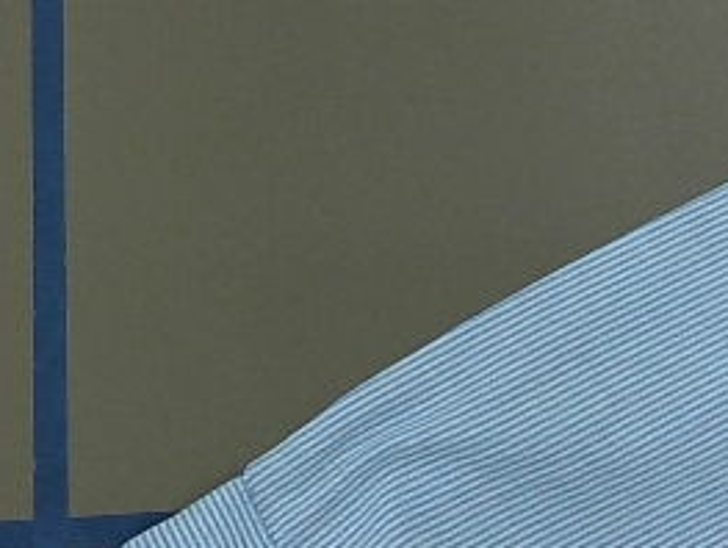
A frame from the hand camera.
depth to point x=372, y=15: 16.7 inches.
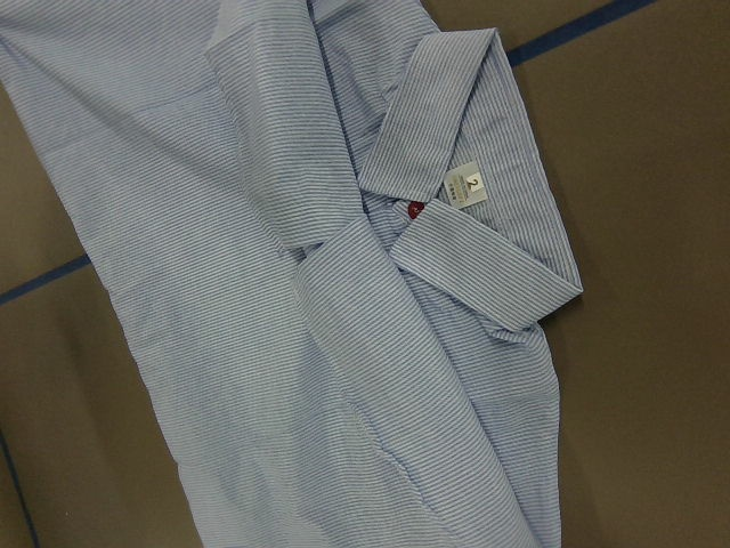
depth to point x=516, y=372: 12.8 inches.
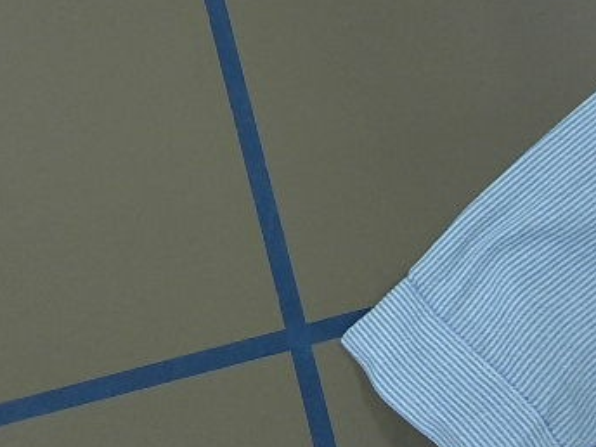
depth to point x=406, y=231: 15.0 inches.
